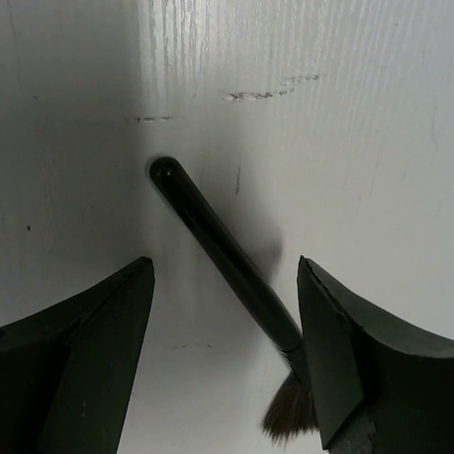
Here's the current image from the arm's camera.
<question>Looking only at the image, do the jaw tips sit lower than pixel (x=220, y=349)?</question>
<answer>no</answer>
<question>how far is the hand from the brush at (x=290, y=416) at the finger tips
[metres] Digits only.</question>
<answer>0.125</answer>
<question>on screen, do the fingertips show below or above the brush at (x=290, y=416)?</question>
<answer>above</answer>
